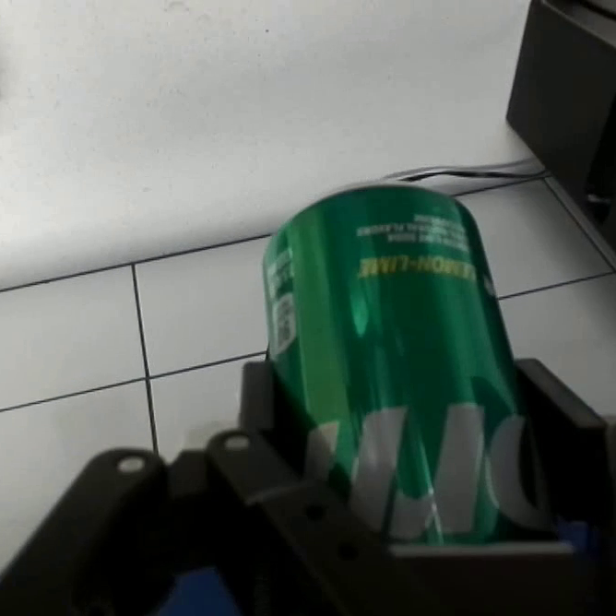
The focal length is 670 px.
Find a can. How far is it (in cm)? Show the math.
Location: (392, 313)
Opposite edges: (287, 397), (509, 345)
Apparent span = √((509 - 287)² + (397 - 345)²) = 228 px
Actual span ≈ 4.9 cm
Distance = focal length · actual span / apparent span = 670 · 4.9 / 228 = 14.4 cm
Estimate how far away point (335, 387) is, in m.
0.14
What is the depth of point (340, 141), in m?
0.87
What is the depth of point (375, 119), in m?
0.85
